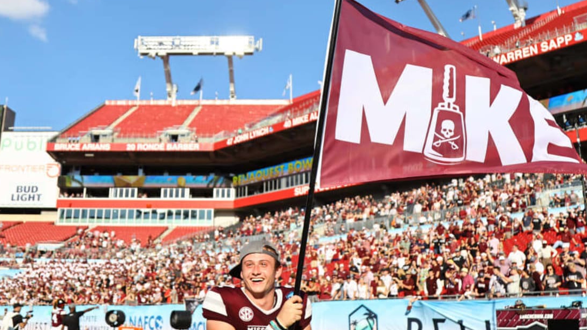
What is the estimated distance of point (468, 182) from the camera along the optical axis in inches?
1086

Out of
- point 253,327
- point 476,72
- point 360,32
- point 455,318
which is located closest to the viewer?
point 253,327

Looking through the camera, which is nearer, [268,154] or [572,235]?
[572,235]

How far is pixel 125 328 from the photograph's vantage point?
2080cm

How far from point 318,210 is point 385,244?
14926mm

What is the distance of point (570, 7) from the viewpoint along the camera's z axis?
40953 mm

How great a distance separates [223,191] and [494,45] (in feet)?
97.0

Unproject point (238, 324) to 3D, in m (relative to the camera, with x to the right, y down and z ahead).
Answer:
(-0.30, 0.86, 3.07)

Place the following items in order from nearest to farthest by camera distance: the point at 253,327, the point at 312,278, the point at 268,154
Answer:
the point at 253,327 < the point at 312,278 < the point at 268,154

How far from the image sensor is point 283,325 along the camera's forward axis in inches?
110

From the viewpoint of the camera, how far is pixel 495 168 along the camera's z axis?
5416 millimetres

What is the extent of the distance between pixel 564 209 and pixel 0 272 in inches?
1512

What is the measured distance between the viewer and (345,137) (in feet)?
15.6

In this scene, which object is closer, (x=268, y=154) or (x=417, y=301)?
(x=417, y=301)

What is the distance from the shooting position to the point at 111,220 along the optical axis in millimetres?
55962

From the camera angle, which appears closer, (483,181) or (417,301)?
(417,301)

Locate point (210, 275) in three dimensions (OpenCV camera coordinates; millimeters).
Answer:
(-4073, 5447, 28082)

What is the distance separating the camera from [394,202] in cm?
3128

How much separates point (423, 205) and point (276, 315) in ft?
83.7

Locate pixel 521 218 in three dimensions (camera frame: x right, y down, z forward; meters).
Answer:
(8.81, 2.08, 20.99)

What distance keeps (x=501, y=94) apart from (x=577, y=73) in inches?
1255

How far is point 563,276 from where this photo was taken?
13.5m

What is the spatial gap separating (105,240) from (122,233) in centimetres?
312
